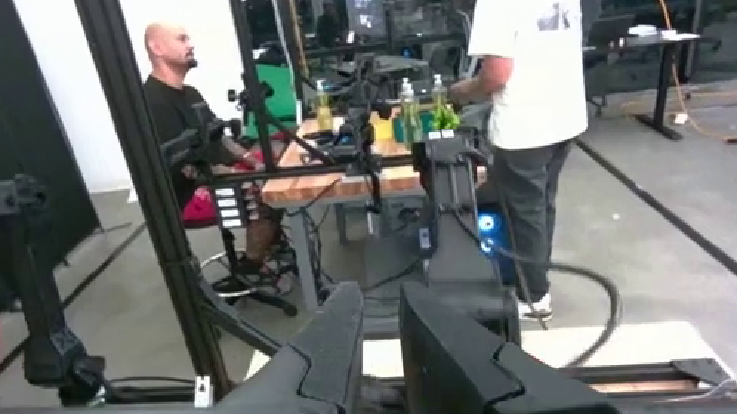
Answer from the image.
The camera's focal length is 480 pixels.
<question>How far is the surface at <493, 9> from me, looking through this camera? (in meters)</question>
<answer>1.57 meters</answer>
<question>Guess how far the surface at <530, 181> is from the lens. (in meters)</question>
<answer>1.82 meters</answer>
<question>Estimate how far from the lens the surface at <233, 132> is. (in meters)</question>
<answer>1.93 meters</answer>
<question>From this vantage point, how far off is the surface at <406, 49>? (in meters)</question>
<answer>4.08 meters</answer>
